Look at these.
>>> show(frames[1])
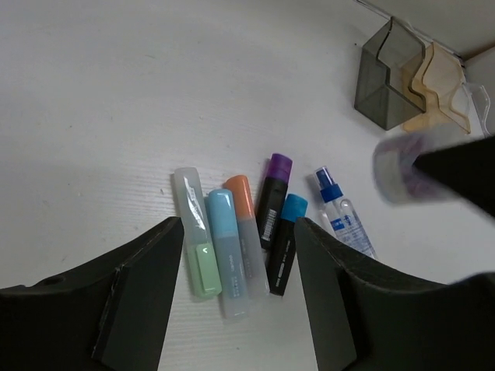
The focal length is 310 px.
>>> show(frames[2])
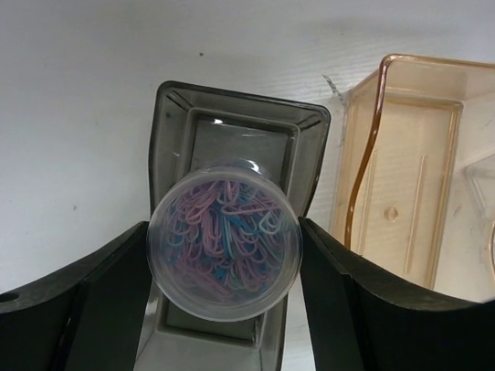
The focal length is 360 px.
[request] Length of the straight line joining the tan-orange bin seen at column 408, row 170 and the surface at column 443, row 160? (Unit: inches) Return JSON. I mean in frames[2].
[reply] {"result_in": 0.9}
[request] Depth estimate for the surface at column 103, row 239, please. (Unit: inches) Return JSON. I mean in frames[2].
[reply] {"result_in": 9.2}
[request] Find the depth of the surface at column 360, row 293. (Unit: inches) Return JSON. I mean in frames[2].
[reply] {"result_in": 3.0}
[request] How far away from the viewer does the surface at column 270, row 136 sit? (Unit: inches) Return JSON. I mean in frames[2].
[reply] {"result_in": 8.9}
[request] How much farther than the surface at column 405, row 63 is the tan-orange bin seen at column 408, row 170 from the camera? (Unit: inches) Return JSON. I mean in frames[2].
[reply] {"result_in": 2.7}
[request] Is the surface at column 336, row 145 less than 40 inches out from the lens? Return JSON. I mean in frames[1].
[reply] {"result": true}
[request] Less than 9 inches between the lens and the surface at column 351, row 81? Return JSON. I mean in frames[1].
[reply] {"result": false}
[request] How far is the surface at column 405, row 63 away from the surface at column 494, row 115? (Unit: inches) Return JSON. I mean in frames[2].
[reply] {"result_in": 4.2}
